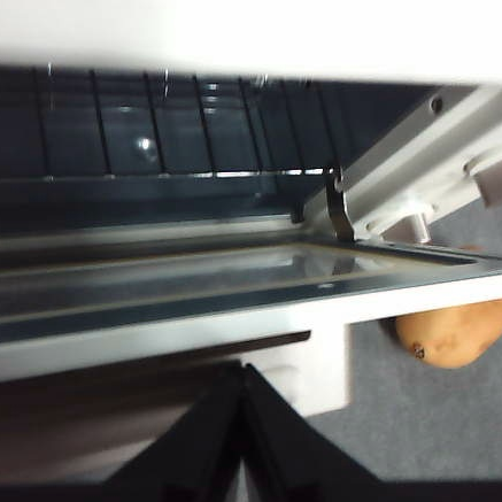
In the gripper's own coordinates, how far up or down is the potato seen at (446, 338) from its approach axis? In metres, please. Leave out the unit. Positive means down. 0.075
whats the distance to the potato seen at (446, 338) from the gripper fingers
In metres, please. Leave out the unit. 0.230
